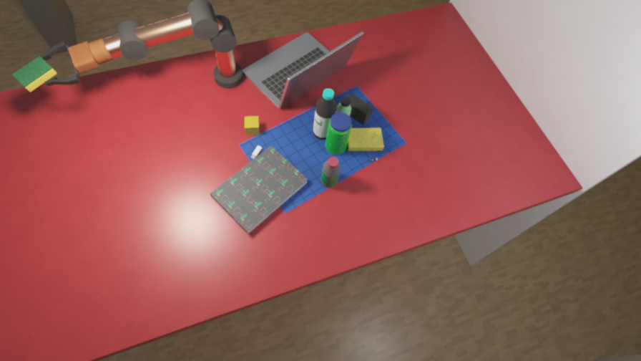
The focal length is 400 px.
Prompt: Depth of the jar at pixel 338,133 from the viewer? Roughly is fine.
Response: Its depth is about 1.2 metres.

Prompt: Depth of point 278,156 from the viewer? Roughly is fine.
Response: Its depth is about 1.2 metres.

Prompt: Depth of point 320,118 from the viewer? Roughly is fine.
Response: Its depth is about 1.2 metres.

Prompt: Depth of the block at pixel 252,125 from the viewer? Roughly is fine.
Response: Its depth is about 1.3 metres.

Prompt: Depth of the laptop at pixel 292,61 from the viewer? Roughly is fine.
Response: Its depth is about 1.4 metres.

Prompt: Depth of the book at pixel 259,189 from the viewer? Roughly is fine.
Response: Its depth is about 1.2 metres.

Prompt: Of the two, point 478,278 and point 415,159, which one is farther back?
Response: Point 478,278 is more distant.

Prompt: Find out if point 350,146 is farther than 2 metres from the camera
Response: No

